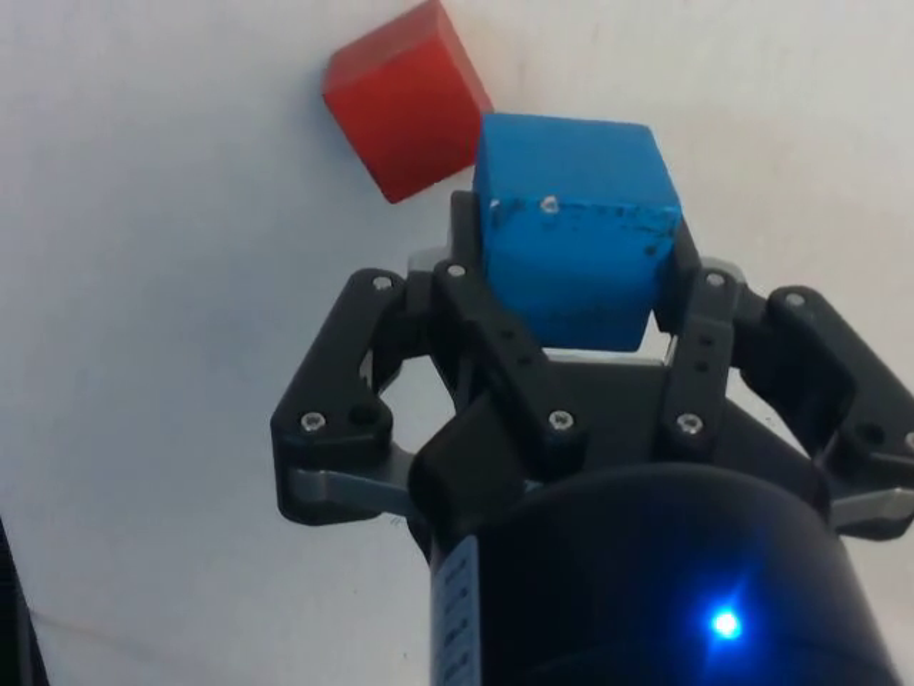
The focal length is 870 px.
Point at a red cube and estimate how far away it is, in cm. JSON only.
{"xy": [404, 93], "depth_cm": 31.2}
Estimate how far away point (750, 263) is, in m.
0.416
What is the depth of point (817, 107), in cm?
37.3
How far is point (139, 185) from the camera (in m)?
0.386
